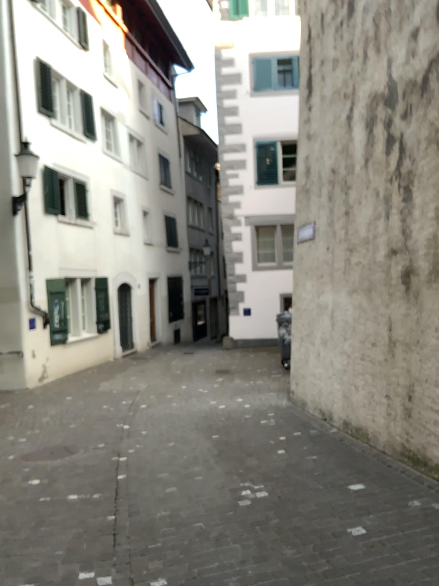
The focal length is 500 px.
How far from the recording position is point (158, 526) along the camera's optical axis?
3.50m

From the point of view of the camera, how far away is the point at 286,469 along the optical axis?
4500 mm

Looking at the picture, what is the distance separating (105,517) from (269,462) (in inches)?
65.8

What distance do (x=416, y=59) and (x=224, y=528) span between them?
3.99 meters

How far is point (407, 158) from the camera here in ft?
14.0

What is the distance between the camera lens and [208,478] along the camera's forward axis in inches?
176

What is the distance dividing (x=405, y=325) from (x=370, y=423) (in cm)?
112

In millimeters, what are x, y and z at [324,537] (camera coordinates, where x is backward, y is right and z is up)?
(-3096, 664, -1570)

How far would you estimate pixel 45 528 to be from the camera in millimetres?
3582

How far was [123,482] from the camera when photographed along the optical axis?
4.58m

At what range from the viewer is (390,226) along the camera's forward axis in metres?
4.51

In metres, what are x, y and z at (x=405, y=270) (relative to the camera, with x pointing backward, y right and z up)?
(-4.38, 1.65, 0.15)

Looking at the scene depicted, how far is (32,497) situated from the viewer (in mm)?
4344

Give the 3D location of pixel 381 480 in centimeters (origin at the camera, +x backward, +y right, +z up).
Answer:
(-404, 133, -158)

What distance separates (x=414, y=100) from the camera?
4191 millimetres
